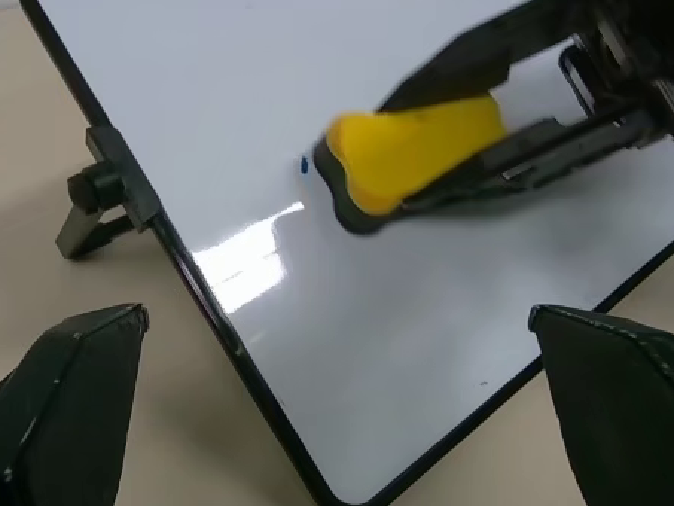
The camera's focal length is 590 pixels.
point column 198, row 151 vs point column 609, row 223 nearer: Point column 198, row 151.
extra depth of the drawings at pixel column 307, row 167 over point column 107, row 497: 12.1 cm.
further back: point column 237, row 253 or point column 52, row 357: Point column 237, row 253.
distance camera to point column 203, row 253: 17.7 cm.
